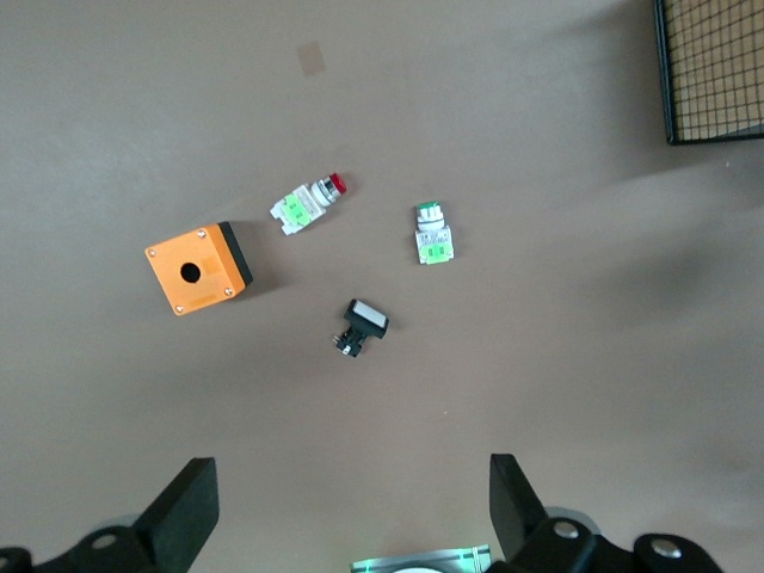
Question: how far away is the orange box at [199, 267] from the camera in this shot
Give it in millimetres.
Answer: 477 millimeters

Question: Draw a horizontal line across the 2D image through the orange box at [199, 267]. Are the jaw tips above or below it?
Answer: below

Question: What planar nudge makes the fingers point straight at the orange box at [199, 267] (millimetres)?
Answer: 182 millimeters left, 59 millimeters up

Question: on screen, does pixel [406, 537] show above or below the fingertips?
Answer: below

